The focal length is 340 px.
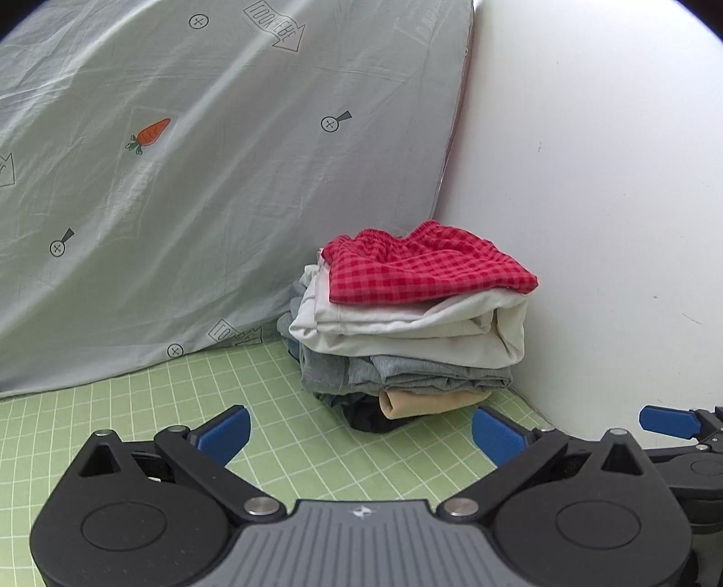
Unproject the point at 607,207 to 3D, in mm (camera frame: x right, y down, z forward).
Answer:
(374, -176, 385)

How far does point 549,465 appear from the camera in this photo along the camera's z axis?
0.07 meters

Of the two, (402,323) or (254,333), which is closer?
(402,323)

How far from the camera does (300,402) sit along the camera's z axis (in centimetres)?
49.4

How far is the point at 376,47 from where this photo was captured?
435 millimetres

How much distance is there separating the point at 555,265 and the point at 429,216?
28.1cm

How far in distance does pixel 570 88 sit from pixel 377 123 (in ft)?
1.15

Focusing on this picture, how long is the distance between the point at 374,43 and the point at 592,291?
1.810ft

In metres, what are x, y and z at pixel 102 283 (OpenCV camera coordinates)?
(-0.407, -0.064, 0.415)

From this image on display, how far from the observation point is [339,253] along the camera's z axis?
41.2cm

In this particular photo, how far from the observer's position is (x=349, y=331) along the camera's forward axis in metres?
0.36

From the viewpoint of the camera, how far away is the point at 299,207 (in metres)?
0.53

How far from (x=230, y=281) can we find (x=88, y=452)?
49.8 cm

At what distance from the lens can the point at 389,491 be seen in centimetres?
37.1

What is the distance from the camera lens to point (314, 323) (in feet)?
1.19

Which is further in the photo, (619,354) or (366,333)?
(619,354)

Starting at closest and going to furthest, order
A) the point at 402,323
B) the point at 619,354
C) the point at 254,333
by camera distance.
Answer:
the point at 402,323, the point at 619,354, the point at 254,333
